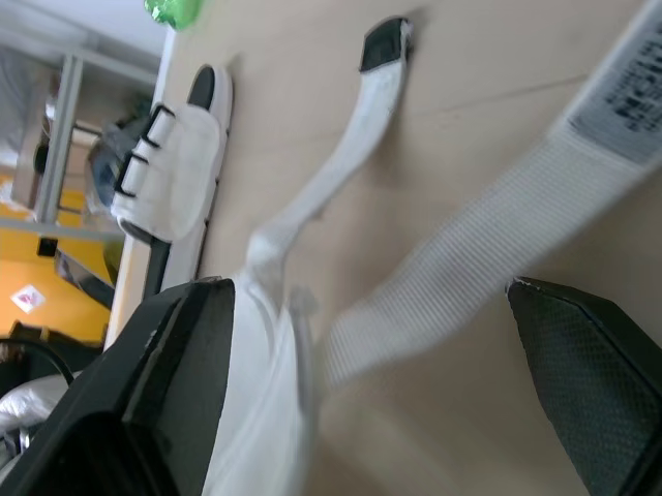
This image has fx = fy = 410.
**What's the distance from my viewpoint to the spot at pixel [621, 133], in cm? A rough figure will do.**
8 cm

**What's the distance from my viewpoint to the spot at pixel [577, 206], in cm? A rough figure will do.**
8 cm

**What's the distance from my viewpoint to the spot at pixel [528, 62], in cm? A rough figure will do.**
10 cm

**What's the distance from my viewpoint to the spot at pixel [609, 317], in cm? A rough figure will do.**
7 cm

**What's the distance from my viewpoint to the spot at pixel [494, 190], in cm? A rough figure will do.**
10 cm

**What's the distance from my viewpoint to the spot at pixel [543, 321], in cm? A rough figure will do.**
8 cm

